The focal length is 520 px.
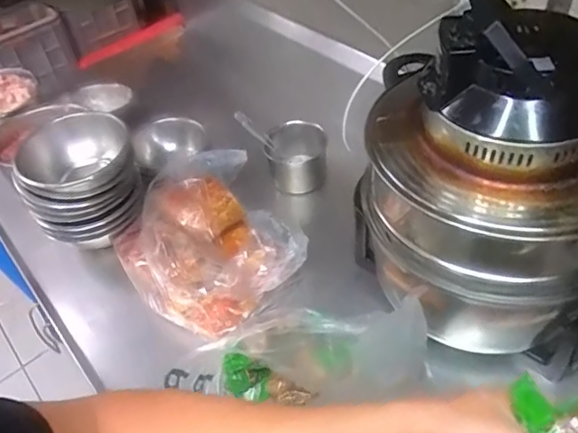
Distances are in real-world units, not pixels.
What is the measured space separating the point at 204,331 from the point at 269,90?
70.5 centimetres

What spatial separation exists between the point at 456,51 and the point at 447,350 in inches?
15.93

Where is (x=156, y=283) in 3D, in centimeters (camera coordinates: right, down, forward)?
(-20.1, 10.2, 78.9)

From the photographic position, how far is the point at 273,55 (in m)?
1.205

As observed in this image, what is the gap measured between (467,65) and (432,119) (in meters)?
0.067

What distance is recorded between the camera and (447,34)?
50.8 centimetres

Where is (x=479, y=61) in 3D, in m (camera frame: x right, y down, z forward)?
(0.182, -0.148, 0.496)

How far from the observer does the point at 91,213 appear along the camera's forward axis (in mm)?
790

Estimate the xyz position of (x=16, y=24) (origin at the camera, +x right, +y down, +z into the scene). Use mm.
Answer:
(-1181, -833, 2249)

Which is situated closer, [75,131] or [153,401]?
[153,401]

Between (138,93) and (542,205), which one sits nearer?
(542,205)

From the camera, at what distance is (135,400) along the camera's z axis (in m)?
0.391

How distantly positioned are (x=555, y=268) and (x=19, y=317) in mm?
1899

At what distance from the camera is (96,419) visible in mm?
378

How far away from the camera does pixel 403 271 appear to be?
0.638 metres

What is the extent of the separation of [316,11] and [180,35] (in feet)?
1.686

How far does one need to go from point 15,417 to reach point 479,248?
20.02 inches

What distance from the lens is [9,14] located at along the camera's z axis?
7.330 feet

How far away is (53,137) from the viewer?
0.802 m

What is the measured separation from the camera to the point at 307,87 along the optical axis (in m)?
1.248

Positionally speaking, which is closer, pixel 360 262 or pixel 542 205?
pixel 542 205

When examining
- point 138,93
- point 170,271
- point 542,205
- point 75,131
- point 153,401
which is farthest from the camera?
point 138,93

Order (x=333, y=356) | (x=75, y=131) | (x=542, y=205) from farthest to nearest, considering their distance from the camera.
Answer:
(x=75, y=131) > (x=333, y=356) > (x=542, y=205)
